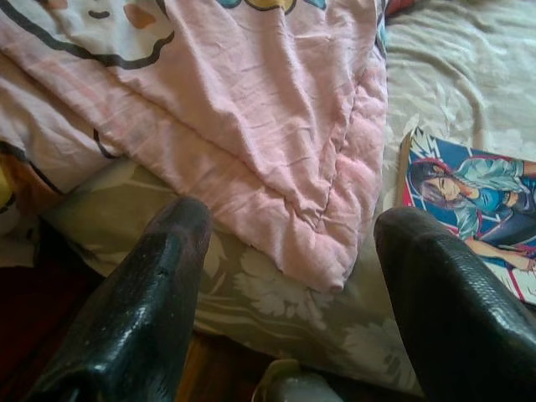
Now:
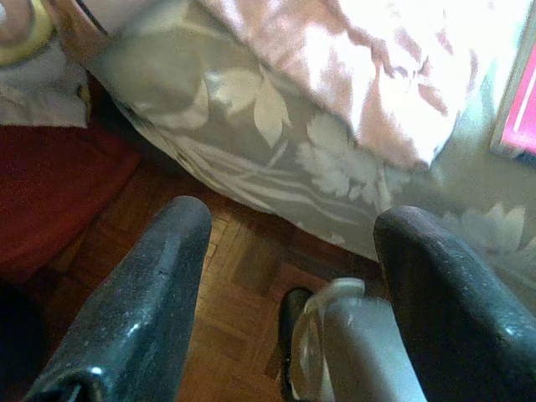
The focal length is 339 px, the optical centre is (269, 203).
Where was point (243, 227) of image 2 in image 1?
[197, 346]
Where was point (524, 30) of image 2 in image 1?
[398, 174]
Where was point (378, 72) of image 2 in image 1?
[291, 215]
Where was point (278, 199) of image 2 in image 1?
[223, 322]
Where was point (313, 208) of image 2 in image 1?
[256, 327]
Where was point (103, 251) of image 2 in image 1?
hidden
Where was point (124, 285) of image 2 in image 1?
on the gripper
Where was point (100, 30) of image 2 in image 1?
[54, 191]
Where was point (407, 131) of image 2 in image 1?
[320, 260]
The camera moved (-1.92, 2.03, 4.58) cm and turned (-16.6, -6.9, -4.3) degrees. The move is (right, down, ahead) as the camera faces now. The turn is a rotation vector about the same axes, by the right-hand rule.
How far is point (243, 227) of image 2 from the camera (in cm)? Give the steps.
In image 1: (197, 346)
Lens distortion: small
With the camera's turn undone = (197, 346) rotated by (16.6, 6.9, 4.3) degrees = (237, 235)
Disparity in y = 235 - 227 = 8 px, too small to triangulate
Depth ~ 65.2 cm
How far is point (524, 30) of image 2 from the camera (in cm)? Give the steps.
In image 1: (398, 174)
Lens distortion: too large to triangulate
Depth ~ 24.4 cm
